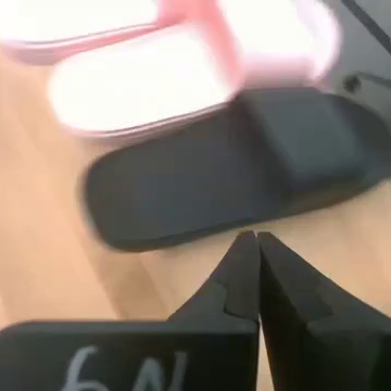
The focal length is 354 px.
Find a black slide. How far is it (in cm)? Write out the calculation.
Location: (238, 173)
Endpoints: (83, 200), (383, 123)
Span in pixels = √((383 − 83)² + (200 − 123)²) = 310 px
True span ≈ 22.9 cm
Depth = focal length × true span ÷ span in pixels = 354 × 22.9 ÷ 310 = 26.2 cm
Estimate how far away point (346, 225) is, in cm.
42.7
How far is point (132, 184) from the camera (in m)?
0.24
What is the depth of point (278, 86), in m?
0.26
